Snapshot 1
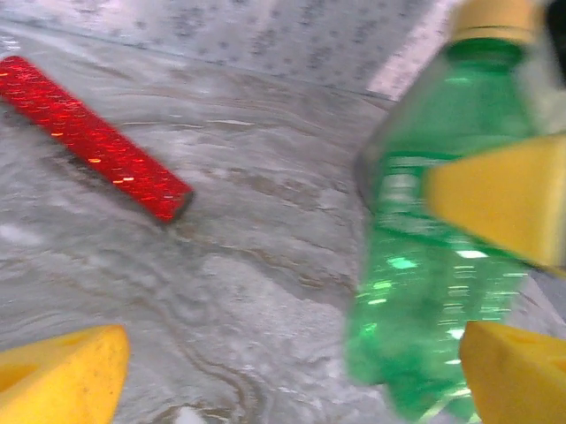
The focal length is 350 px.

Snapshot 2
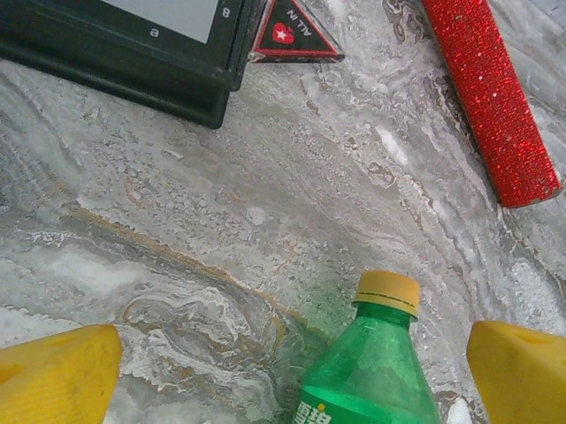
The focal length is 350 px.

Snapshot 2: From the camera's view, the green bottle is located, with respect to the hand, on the right.
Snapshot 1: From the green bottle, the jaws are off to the left as seen in the photo.
